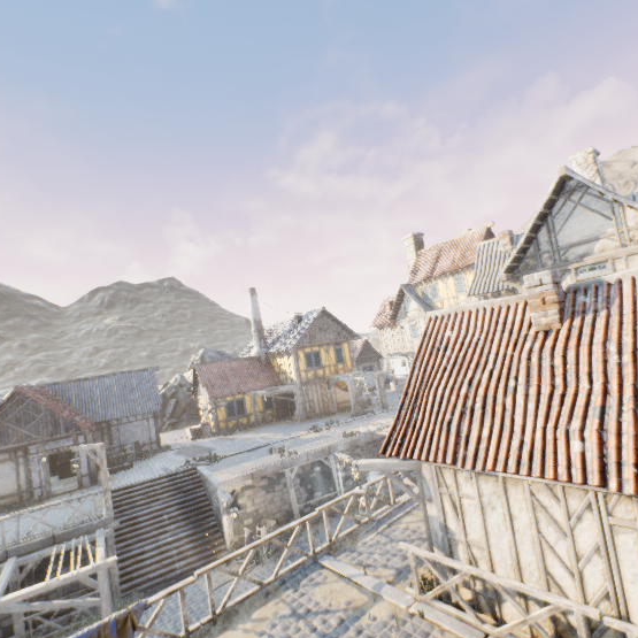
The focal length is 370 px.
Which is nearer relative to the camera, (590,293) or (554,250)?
(590,293)

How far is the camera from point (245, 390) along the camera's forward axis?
1186 inches

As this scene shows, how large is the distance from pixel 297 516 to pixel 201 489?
17.4 ft

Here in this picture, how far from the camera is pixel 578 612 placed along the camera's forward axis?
5.46 m

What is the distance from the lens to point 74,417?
19029mm

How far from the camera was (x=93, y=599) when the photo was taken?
11.1m

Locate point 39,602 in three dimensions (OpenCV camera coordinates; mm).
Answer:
(-8480, 8638, 10450)

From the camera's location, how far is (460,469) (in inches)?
276

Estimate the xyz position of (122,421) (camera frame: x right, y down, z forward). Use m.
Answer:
(-13.89, 7.28, 25.02)

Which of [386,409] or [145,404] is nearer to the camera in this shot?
[145,404]

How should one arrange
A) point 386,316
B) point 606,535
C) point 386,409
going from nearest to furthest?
1. point 606,535
2. point 386,409
3. point 386,316

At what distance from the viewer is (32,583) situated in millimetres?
12793

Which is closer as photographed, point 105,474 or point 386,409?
point 105,474

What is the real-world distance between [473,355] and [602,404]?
2709mm

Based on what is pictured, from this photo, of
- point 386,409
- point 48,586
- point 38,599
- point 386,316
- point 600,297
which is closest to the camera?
point 600,297

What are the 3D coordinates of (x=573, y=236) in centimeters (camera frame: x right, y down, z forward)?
(846, -272, 1287)

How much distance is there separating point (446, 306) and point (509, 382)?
23840 mm

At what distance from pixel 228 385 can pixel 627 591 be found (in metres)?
27.5

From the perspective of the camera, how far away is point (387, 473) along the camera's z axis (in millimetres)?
7946

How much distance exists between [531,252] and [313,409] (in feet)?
68.0

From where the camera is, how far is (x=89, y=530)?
46.0 feet

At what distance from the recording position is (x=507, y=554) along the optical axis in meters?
6.50

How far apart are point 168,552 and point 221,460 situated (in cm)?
558
